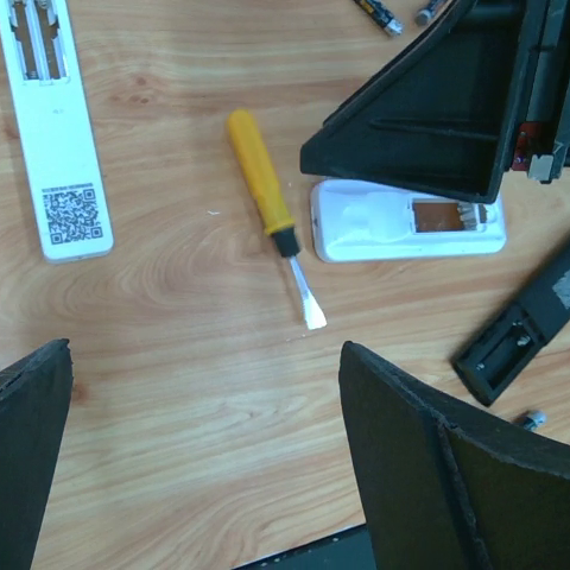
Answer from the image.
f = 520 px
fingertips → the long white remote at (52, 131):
16.3 centimeters.
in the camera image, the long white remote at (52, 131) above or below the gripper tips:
Above.
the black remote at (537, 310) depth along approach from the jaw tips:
12.0 centimeters.
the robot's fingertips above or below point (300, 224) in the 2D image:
Below.
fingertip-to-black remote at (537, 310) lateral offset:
Right by 21.6 centimeters.
